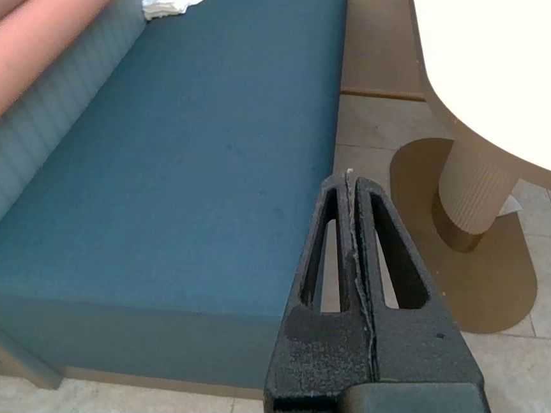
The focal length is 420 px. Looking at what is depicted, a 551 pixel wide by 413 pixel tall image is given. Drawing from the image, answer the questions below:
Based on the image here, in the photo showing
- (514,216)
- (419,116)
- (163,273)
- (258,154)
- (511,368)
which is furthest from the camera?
(419,116)

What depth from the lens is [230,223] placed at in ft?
2.139

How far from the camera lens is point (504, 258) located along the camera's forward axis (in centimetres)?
114.4

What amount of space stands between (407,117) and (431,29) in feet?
3.823

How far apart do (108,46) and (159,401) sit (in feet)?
2.578

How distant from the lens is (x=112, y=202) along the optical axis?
2.246 ft

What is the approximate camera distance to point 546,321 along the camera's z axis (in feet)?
3.432

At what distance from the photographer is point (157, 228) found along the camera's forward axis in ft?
2.129

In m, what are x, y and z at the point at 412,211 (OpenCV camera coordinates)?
(0.428, 0.016, 1.268)

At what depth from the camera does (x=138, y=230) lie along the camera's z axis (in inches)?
25.42

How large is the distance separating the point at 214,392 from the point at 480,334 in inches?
26.38

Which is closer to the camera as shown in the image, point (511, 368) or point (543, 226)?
point (511, 368)

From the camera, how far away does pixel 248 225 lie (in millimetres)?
650

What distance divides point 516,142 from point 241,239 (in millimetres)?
400

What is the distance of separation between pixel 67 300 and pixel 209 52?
65.3cm

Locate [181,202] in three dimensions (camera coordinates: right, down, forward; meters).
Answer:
(-0.147, -0.006, 0.681)

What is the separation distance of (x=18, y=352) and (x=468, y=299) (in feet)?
3.303

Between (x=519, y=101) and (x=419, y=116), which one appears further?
(x=419, y=116)

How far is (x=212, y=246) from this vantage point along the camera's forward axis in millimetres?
626

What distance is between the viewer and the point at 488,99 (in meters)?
0.390

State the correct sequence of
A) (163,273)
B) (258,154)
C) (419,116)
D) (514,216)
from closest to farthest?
(163,273) → (258,154) → (514,216) → (419,116)

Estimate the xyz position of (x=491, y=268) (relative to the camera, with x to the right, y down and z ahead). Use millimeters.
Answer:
(608, 175, 1128)

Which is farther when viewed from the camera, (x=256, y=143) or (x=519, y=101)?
(x=256, y=143)
